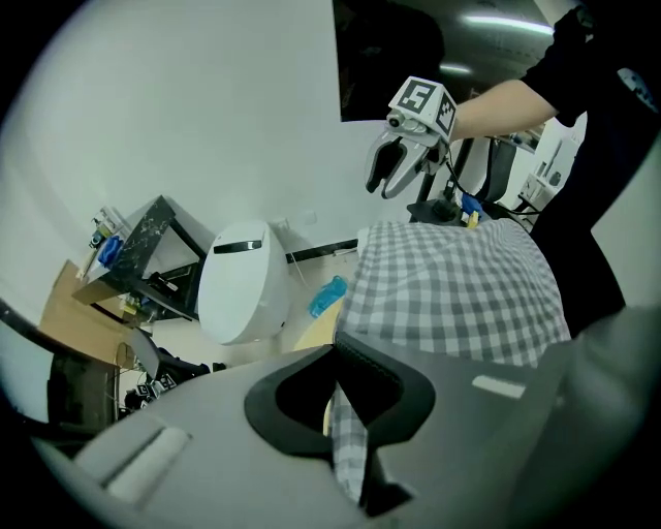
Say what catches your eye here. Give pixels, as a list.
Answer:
- checked cloth [454,294]

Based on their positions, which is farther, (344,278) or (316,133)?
(344,278)

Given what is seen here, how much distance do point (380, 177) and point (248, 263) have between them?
676mm

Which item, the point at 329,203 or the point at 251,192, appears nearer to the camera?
the point at 251,192

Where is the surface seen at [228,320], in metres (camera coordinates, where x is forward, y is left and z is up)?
(0.564, 0.441, -0.258)

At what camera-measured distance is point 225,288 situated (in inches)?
25.04

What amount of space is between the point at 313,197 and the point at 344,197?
7.60 inches

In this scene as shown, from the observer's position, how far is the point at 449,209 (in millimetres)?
567

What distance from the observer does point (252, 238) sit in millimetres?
747

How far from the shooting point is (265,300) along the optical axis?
656mm

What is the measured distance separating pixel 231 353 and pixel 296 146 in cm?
130.5

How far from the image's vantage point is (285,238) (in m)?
1.054

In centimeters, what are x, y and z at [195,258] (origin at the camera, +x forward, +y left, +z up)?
(91.8, 99.7, 0.9)

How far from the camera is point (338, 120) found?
1.882 ft

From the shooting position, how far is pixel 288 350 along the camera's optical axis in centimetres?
88.3

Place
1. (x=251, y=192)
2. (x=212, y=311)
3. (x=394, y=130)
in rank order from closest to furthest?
(x=394, y=130)
(x=212, y=311)
(x=251, y=192)

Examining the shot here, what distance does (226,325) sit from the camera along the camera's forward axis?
1.813 ft

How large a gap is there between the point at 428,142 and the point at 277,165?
0.715 meters
